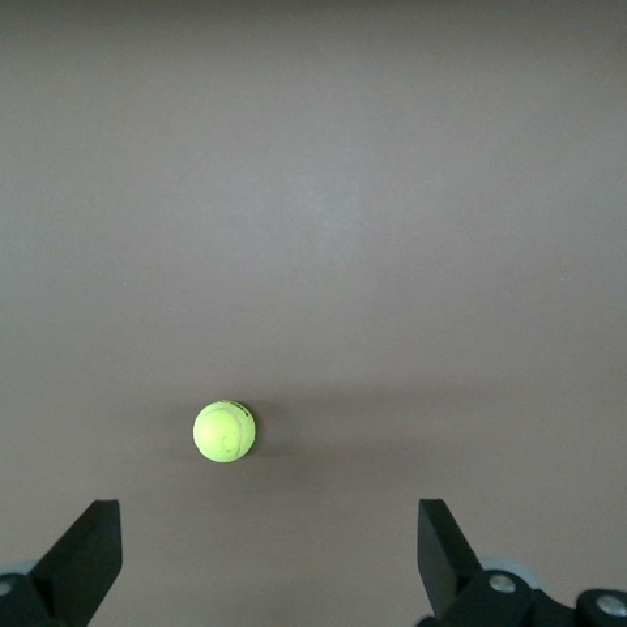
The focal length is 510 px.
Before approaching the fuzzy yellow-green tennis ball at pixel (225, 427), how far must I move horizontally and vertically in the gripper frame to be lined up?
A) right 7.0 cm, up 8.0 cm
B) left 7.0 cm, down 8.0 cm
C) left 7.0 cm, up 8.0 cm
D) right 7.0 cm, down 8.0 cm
B)
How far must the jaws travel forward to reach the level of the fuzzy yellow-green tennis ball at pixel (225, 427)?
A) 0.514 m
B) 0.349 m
B)
